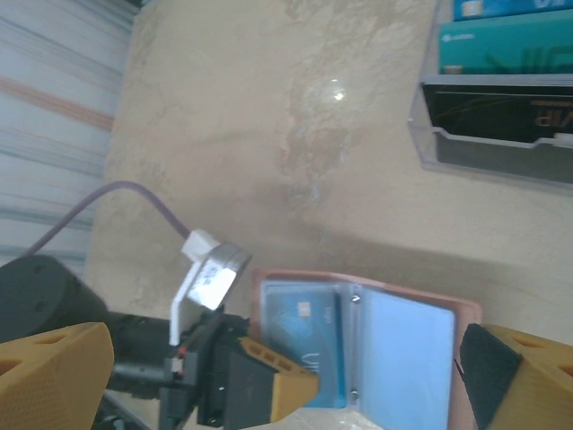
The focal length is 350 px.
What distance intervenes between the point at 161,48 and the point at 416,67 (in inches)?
19.97

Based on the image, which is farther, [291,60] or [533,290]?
[291,60]

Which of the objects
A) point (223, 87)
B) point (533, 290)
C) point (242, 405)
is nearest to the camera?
point (533, 290)

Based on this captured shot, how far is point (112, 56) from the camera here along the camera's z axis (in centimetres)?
76.5

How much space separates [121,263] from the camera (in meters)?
0.585

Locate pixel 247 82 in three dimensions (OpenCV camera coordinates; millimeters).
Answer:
(-50, -169, 448)

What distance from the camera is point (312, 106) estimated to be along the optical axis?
1.204 feet

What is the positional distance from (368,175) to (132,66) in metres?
0.612

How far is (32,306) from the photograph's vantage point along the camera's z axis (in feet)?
0.660

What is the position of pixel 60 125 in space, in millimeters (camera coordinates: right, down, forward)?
(-453, -180, 699)

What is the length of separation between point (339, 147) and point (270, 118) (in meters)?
0.109

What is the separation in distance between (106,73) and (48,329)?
2.361ft

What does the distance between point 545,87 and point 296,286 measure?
0.188m

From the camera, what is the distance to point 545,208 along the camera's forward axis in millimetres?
223

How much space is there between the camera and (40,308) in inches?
7.91

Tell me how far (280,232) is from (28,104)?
0.607 meters

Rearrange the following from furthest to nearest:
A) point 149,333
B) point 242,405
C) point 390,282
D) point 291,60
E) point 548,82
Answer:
point 291,60 → point 390,282 → point 149,333 → point 242,405 → point 548,82

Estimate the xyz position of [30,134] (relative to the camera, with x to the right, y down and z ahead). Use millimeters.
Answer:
(-486, -154, 663)

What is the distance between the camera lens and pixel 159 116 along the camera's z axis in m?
0.590

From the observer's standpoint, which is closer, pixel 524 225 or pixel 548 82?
pixel 548 82

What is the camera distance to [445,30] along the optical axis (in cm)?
22.4

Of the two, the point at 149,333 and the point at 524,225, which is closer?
the point at 524,225

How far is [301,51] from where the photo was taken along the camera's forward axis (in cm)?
39.3
